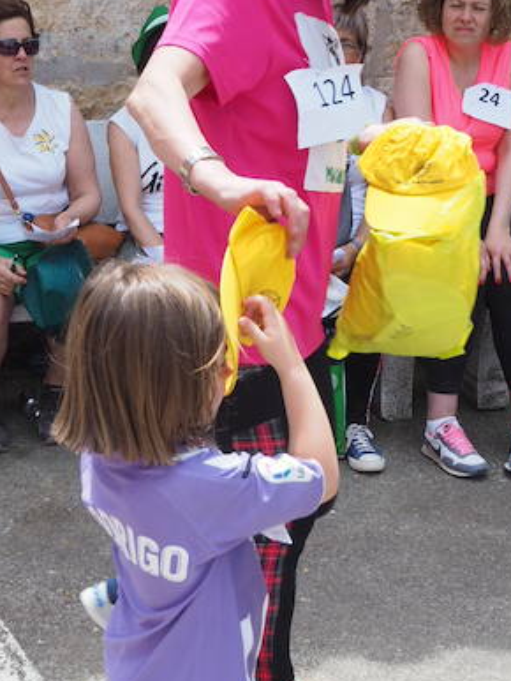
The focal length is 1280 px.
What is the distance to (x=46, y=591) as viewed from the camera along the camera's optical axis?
3.49 metres

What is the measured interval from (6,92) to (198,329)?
3.08 metres

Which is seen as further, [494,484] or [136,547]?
[494,484]

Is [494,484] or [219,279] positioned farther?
[494,484]

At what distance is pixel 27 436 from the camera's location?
4.55 m

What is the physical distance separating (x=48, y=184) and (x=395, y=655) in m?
2.23

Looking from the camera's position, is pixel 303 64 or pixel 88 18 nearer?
pixel 303 64

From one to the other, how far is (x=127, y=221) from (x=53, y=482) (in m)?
1.09

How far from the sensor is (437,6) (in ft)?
15.8

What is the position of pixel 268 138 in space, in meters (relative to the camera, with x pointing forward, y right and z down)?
(2.30, 0.02, -0.36)

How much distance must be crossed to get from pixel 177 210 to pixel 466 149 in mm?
1344

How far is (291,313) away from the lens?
2376 millimetres

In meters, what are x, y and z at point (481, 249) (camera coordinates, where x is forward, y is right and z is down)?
(4.72, 0.82, -0.33)

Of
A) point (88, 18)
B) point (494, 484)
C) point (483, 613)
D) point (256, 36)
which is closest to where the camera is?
point (256, 36)

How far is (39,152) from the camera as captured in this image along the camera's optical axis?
4.62 meters

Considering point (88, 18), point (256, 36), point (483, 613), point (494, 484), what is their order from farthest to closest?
point (88, 18)
point (494, 484)
point (483, 613)
point (256, 36)

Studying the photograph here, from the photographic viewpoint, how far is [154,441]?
1.79 m

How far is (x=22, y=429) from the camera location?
461cm

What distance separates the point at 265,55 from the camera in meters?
2.23

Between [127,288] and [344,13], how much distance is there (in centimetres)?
102

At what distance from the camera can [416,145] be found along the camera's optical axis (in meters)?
3.44

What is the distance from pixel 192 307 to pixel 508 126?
3.32 meters

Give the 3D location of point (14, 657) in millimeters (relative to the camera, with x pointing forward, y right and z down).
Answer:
(3152, -605, 796)
